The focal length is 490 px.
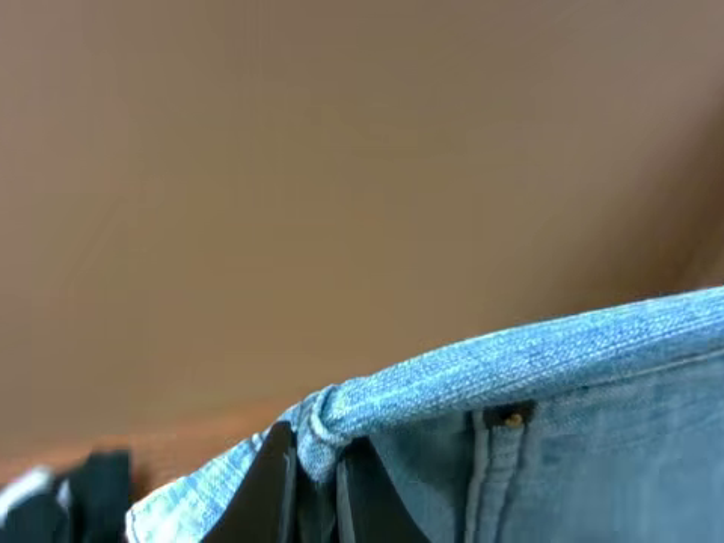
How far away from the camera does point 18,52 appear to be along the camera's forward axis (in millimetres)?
403

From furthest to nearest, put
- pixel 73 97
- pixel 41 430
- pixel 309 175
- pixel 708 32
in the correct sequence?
pixel 708 32 → pixel 41 430 → pixel 309 175 → pixel 73 97

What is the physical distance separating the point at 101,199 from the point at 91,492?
36.2cm

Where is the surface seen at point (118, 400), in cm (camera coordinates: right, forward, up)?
(-33.5, 64.5, -17.8)

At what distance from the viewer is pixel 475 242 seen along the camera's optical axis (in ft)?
2.426

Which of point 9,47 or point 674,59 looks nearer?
point 9,47

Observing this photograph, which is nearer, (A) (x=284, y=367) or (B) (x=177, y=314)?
(B) (x=177, y=314)

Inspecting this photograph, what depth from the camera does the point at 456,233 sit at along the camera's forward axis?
2.341 feet

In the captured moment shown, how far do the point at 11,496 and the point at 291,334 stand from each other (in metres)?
0.402

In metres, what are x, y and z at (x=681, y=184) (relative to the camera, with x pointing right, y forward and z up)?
(0.521, 0.842, 0.142)

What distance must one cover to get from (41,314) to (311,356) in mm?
364

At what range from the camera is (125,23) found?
42.7 cm

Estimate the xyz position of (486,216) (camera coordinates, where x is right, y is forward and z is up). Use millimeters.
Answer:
(177, 720, 79)

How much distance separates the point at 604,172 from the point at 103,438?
0.832m

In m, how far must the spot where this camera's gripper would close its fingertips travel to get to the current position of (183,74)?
0.466

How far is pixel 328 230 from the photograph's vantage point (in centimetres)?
63.1

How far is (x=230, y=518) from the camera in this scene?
0.059 m

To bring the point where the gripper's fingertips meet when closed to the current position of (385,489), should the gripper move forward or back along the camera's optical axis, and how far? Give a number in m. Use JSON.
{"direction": "back", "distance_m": 0.027}

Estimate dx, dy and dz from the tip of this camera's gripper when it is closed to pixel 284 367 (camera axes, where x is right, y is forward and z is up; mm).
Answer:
(-108, 630, -109)

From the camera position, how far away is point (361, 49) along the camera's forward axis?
52.2cm

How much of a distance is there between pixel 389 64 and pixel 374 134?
8.0cm

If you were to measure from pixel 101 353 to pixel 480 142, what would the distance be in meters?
0.558

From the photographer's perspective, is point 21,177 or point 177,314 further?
point 177,314

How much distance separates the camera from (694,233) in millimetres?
927

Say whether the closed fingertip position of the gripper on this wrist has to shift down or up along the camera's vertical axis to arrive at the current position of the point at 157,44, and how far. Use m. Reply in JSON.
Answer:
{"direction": "up", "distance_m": 0.248}

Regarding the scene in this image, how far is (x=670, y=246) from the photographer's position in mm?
922

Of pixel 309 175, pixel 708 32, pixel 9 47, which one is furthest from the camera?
pixel 708 32
